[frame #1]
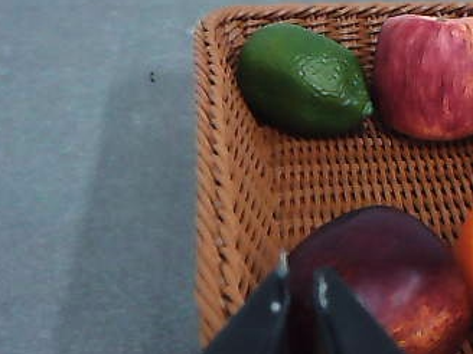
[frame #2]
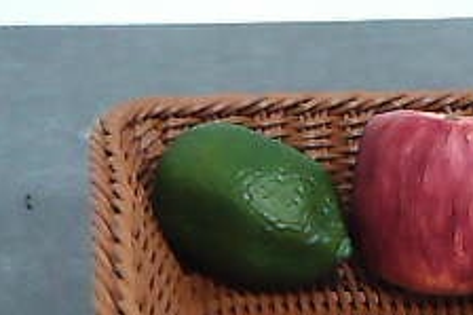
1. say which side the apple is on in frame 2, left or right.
right
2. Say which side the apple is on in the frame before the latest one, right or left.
right
